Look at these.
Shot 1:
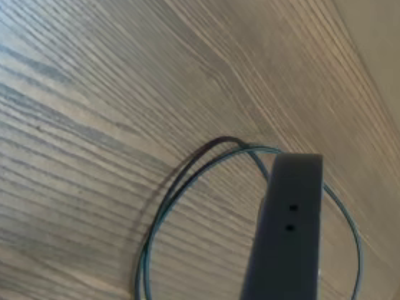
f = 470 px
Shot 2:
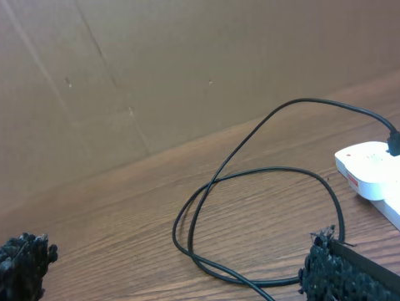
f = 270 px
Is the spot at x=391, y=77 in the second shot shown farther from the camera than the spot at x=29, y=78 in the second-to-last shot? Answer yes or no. yes
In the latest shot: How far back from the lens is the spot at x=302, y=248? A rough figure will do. about 29 cm
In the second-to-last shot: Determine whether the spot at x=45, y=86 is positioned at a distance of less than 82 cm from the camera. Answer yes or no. yes
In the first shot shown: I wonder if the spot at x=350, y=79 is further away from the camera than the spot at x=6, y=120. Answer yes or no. yes
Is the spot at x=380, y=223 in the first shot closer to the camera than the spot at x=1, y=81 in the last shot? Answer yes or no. no
